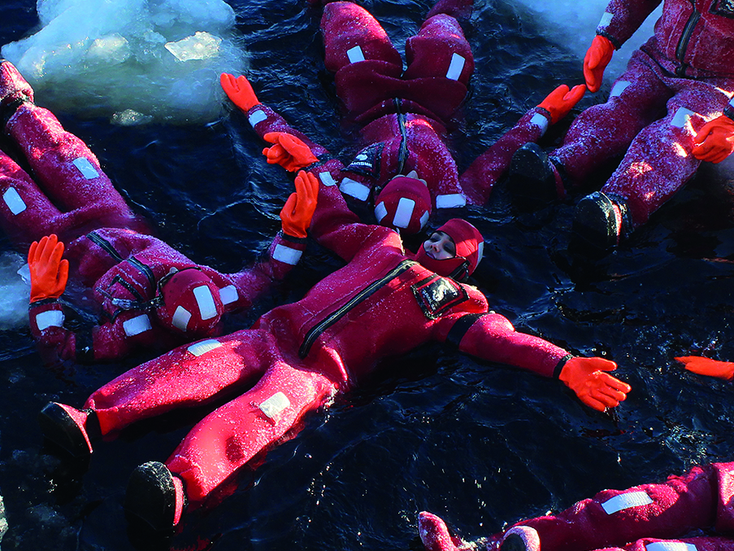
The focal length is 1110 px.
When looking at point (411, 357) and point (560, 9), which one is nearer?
point (411, 357)

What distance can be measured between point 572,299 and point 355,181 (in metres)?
1.11

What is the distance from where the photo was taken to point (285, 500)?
4.19 metres

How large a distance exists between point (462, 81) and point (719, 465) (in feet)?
7.89

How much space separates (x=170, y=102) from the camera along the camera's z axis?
5.83m

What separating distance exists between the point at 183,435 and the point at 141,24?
2.67 m

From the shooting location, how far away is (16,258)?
4.98 metres

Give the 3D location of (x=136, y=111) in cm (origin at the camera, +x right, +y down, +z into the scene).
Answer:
(-122, -87, 579)

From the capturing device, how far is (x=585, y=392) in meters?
4.46

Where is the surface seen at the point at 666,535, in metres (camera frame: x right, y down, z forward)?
(1.07, 0.93, 4.13)

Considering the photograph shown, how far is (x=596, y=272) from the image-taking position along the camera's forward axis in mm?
5152

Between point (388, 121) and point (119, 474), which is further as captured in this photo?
point (388, 121)

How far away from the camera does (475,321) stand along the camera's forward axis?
463cm

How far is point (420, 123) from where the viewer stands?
5435 millimetres

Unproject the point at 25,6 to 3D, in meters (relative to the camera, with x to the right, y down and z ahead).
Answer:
(-2.02, -1.59, 6.38)

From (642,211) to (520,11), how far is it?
1841mm

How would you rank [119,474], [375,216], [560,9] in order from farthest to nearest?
[560,9]
[375,216]
[119,474]

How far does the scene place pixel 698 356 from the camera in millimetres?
4781

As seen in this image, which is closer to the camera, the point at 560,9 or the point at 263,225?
the point at 263,225

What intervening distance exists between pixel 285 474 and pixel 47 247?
142cm

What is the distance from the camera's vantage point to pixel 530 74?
612cm

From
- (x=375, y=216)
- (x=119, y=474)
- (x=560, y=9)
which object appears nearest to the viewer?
(x=119, y=474)

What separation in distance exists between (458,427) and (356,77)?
2096 millimetres
